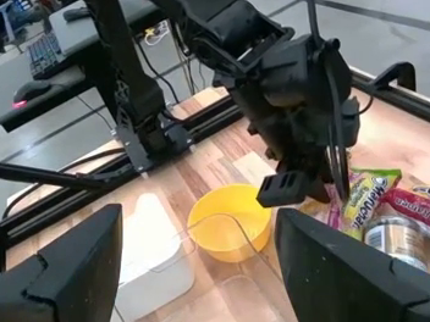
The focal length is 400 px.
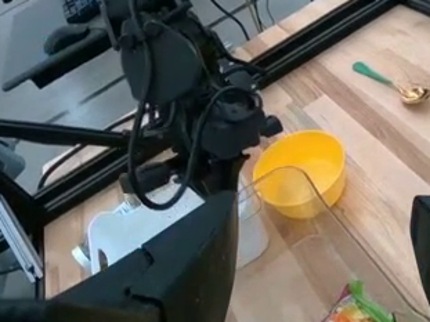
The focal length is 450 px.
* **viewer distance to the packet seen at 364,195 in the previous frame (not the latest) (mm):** 519
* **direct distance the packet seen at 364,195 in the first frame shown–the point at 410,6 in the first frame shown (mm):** 2665
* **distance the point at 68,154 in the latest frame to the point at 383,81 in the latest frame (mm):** 602
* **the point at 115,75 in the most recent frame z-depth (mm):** 3093
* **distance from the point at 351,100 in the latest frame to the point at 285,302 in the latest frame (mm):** 319
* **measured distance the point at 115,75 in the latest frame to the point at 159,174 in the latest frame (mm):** 2786
